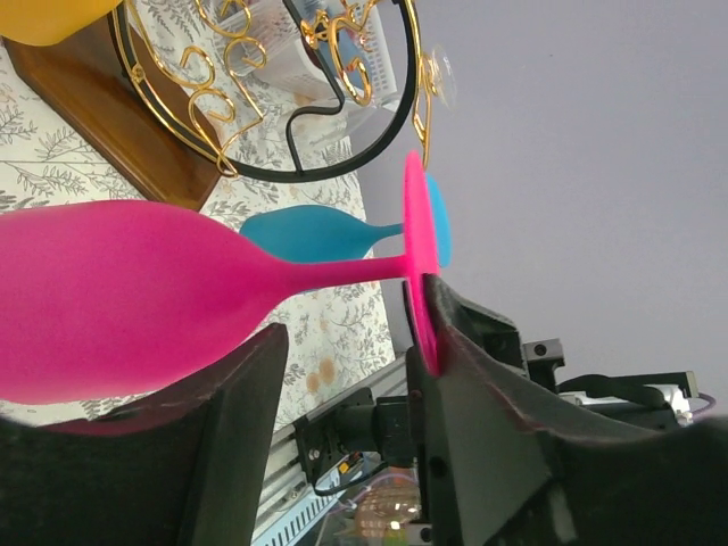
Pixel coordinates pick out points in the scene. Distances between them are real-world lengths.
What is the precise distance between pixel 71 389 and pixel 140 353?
31 millimetres

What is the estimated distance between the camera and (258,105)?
616 mm

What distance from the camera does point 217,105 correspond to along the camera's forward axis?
0.542m

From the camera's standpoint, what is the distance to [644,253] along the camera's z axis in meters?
0.727

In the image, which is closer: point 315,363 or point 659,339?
point 315,363

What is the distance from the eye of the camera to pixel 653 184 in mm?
712

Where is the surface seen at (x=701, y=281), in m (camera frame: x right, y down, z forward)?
(0.534, 0.004, 0.697)

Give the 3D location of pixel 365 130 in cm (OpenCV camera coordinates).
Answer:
(-0.1, -30.2, 89.7)

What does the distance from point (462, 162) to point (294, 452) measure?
1.944 feet

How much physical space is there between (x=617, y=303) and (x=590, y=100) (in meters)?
0.347

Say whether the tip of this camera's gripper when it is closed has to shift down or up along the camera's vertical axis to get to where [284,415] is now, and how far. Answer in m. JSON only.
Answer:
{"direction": "down", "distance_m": 0.150}

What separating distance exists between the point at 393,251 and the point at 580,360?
398mm

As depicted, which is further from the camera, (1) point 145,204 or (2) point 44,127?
(2) point 44,127

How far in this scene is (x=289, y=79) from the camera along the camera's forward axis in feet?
1.996

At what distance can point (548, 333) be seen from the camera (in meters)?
0.803

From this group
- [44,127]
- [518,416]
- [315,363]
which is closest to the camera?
[518,416]

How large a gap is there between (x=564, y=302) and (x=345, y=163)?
0.533 m

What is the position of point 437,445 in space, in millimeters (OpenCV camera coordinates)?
(29, 67, 178)

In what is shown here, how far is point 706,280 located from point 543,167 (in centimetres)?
31.5

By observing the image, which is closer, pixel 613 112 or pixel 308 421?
pixel 308 421

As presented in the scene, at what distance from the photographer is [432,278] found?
159mm

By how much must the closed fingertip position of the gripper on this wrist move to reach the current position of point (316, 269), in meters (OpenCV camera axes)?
(-0.014, -0.022, 0.006)

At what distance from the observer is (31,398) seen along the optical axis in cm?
15.3

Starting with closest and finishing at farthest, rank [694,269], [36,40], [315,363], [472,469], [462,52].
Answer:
[472,469], [36,40], [315,363], [694,269], [462,52]

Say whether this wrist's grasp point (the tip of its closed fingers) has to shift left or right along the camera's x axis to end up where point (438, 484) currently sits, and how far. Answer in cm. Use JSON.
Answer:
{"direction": "right", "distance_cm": 3.4}

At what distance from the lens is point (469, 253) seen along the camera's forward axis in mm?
850

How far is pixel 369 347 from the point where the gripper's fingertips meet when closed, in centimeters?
62.7
